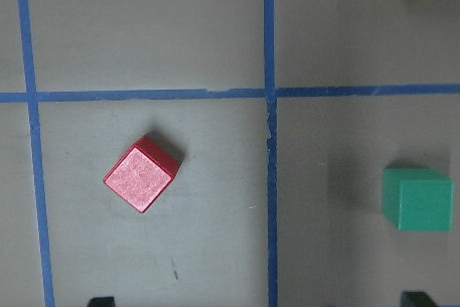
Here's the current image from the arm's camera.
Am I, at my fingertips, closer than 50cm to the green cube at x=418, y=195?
yep
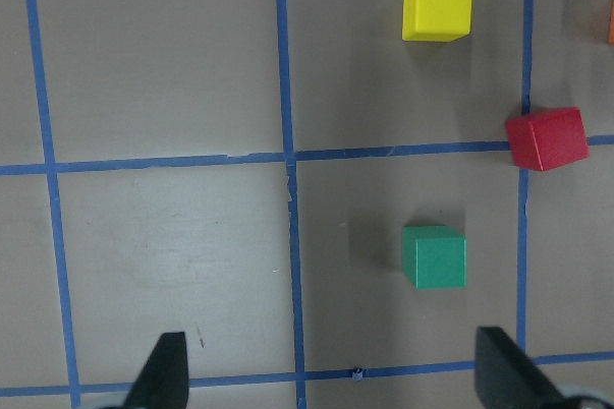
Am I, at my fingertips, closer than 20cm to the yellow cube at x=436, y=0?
nope
